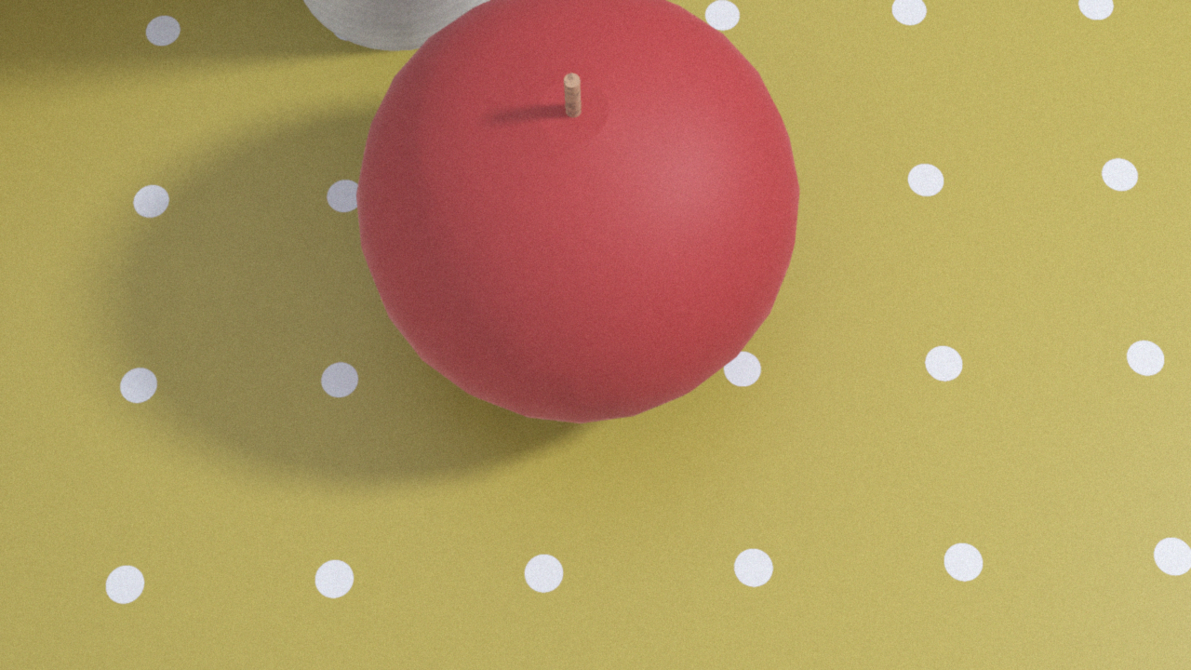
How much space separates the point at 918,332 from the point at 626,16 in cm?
9.4

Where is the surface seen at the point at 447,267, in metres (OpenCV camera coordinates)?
(-0.024, -0.011, 0.280)

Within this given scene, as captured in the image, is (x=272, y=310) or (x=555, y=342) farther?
(x=272, y=310)

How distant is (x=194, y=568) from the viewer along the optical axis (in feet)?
1.067

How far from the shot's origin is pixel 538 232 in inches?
10.76

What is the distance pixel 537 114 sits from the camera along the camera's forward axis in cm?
27.6

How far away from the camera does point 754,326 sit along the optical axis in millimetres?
300

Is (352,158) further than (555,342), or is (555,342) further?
(352,158)

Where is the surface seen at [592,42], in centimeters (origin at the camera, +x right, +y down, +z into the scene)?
(-0.1, -4.8, 28.2)

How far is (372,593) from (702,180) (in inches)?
4.12

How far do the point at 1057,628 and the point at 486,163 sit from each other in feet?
0.455

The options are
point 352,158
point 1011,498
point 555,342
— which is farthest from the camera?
point 352,158

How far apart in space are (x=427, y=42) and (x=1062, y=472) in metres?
0.144

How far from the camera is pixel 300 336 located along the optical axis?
341mm

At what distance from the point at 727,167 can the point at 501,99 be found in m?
0.038

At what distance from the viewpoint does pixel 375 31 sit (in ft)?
1.156

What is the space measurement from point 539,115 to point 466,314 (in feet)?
0.113

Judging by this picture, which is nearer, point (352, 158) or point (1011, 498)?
point (1011, 498)

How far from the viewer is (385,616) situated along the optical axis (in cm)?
32.2

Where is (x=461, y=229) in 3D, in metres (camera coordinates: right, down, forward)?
(-0.021, -0.017, 0.276)

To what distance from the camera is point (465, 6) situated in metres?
0.353

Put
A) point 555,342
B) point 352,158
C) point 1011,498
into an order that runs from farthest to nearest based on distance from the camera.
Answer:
point 352,158 → point 1011,498 → point 555,342

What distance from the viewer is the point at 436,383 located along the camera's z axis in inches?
13.27
